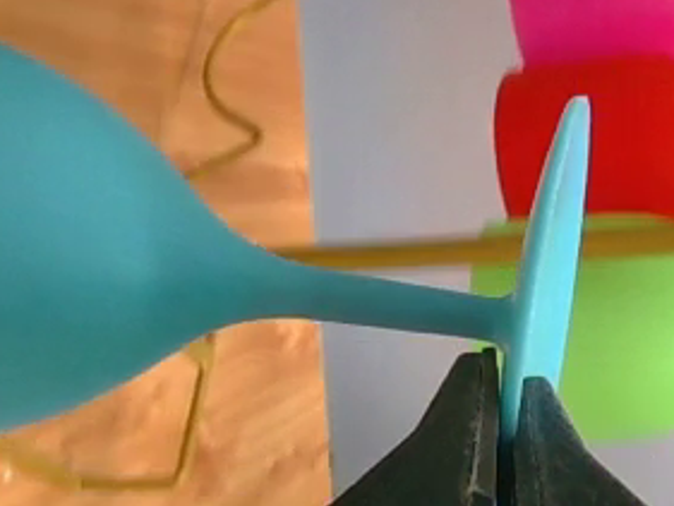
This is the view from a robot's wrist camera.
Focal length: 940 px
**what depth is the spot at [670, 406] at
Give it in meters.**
0.301 m

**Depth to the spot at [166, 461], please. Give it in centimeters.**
46.1 cm

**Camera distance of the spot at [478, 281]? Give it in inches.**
12.0 in

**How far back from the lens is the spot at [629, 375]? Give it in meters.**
0.297 m

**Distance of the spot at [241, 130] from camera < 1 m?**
yep

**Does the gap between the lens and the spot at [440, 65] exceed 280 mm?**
yep

